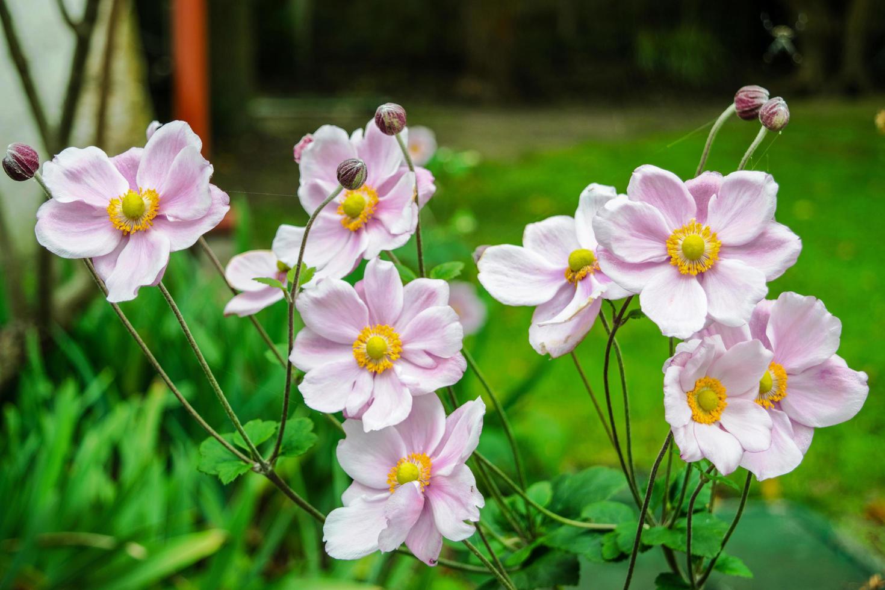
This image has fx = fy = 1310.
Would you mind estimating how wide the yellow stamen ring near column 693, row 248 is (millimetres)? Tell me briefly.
Roughly 17 millimeters.
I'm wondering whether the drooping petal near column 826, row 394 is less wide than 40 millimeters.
yes
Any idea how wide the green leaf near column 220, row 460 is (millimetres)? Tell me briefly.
Somewhere near 17 millimeters.
